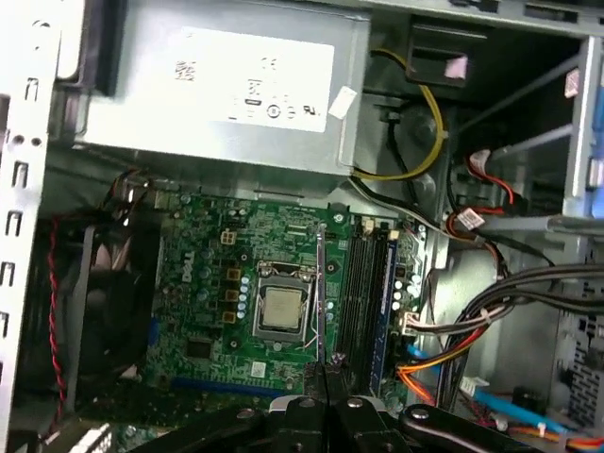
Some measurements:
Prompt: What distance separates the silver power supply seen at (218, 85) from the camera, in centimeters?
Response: ~17.9 cm

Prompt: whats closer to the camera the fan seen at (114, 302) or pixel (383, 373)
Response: the fan seen at (114, 302)

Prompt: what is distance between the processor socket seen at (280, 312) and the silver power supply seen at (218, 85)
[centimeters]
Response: ~19.8 cm

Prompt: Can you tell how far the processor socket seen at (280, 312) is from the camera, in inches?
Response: ~12.5 in

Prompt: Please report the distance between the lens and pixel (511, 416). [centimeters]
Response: ~28.4 cm

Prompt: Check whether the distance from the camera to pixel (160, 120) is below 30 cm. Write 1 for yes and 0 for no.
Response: 1

